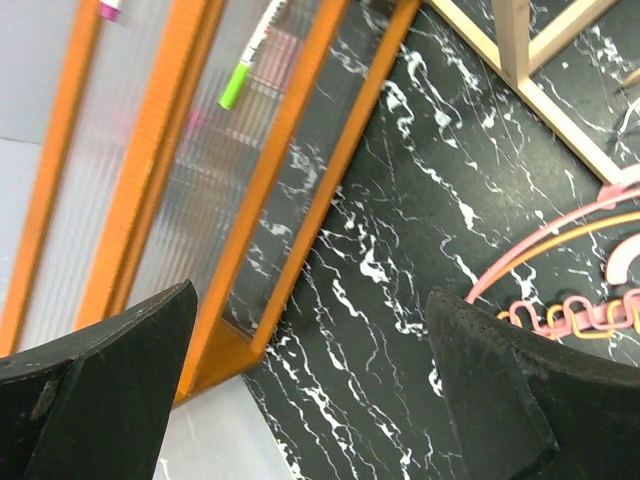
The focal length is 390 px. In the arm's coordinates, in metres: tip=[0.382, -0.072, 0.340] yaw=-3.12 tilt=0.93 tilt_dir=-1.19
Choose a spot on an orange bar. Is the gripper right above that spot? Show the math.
Orange bar: at (85, 30)
Going straight down, the gripper lands at: (435, 253)
Error right in the image ≈ -0.175 m
Error up in the image ≈ 0.153 m
Image right, in the arm's axes = (cos(yaw), sin(yaw)) = (cos(-3.12), sin(-3.12)) = (-1.000, -0.022)
Image up, in the arm's axes = (-sin(yaw), cos(yaw)) = (0.022, -1.000)
Move = error right × image right + error up × image up = -0.175 × (-1.000, -0.022) + 0.153 × (0.022, -1.000) = (0.178, -0.149) m
New position = tip + move = (0.382, -0.072) + (0.178, -0.149) = (0.560, -0.221) m
Distance to move = √(0.178² + (-0.149)²) = 0.232 m
Lined up (within 0.02 m)? 0.232 ≥ 0.02, so no
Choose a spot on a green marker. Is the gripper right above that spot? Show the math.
Green marker: at (234, 87)
Going straight down, the gripper lands at: (435, 253)
Error right in the image ≈ -0.155 m
Error up in the image ≈ 0.155 m
Image right, in the arm's axes = (cos(yaw), sin(yaw)) = (cos(-3.12), sin(-3.12)) = (-1.000, -0.022)
Image up, in the arm's axes = (-sin(yaw), cos(yaw)) = (0.022, -1.000)
Move = error right × image right + error up × image up = -0.155 × (-1.000, -0.022) + 0.155 × (0.022, -1.000) = (0.158, -0.152) m
New position = tip + move = (0.382, -0.072) + (0.158, -0.152) = (0.540, -0.224) m
Distance to move = √(0.158² + (-0.152)²) = 0.219 m
Lined up (within 0.02 m)? 0.219 ≥ 0.02, so no
